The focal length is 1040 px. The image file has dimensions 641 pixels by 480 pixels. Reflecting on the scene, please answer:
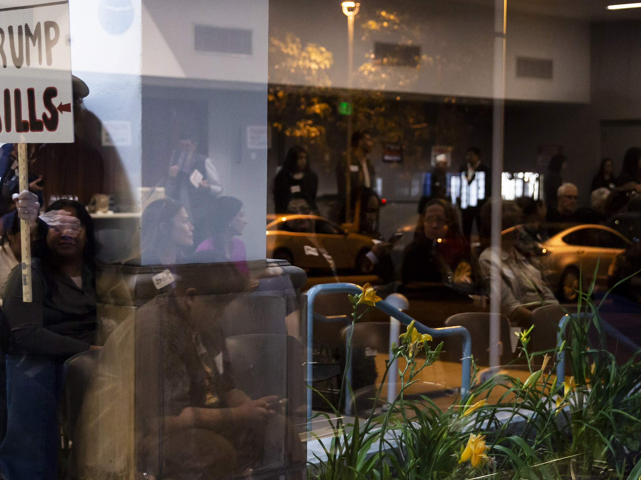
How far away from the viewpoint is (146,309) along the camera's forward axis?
294 centimetres

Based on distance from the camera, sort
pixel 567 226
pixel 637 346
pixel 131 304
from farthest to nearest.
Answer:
pixel 567 226 > pixel 637 346 > pixel 131 304

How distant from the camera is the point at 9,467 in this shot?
3.18m

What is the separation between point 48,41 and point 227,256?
83cm

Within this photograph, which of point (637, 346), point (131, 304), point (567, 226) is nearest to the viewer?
point (131, 304)

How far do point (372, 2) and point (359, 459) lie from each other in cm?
330

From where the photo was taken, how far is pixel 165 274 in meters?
2.97

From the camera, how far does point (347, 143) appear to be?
5.25 metres

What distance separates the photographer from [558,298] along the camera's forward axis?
4073 mm

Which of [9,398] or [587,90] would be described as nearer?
[9,398]

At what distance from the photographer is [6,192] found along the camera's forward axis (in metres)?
3.19

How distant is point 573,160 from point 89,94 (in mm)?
2264

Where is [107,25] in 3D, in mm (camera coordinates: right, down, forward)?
(-615, -621, 3021)

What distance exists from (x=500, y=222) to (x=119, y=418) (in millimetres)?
3168

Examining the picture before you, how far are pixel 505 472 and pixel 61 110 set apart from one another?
1.75 m

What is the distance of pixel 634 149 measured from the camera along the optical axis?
4259 mm

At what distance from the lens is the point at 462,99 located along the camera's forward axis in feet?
18.2

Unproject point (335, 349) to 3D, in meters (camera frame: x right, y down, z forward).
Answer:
(0.07, 0.49, 4.64)

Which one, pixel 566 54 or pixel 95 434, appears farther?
pixel 566 54

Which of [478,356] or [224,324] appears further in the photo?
[478,356]

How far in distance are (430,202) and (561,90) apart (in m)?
1.04

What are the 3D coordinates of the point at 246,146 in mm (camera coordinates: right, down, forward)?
(-241, -305, 3398)

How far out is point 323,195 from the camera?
442cm
